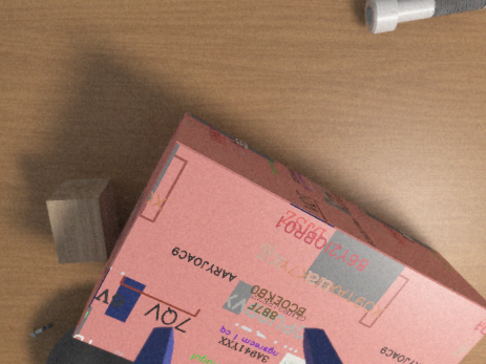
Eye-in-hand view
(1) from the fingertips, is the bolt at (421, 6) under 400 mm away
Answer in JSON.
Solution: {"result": true}
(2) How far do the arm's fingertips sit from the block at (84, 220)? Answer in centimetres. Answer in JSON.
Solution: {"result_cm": 15.6}
